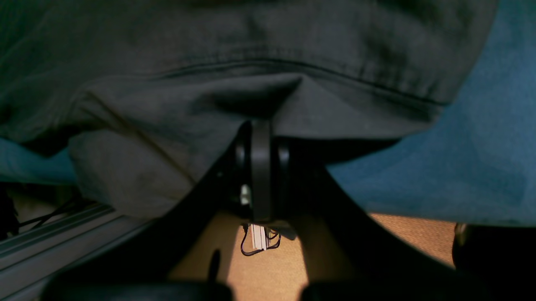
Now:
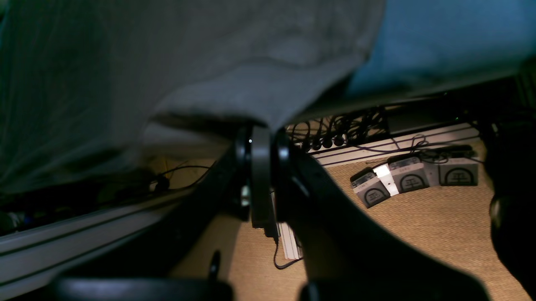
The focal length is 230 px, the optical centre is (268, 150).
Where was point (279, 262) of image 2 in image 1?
[246, 249]
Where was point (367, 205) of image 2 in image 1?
hidden
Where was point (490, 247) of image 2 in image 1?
[447, 259]
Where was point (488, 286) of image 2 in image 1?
hidden
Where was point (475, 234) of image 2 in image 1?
[436, 246]
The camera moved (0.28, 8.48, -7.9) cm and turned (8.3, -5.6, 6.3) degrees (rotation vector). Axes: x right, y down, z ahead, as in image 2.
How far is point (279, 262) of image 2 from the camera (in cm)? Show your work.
Match in image 1: (246, 249)
Lens distortion: small
Corrected for the turn = (246, 249) rotated by (-8.3, 5.6, -6.3) degrees = (281, 292)
Parallax in y = 292 - 262 = 30 px
Pixels from centre = 292 - 150 = 142 px
Depth = (focal length * move down - pixels from centre * move ahead) / parallax = (230 * 8.48 - 142 * (-7.9)) / 30 = (1950.4 - (-1121.8)) / 30 = 3072.2 / 30 = 102.4 cm
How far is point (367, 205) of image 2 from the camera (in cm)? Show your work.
Match in image 1: hidden, so can't triangulate
Estimated depth ≈ 84.1 cm
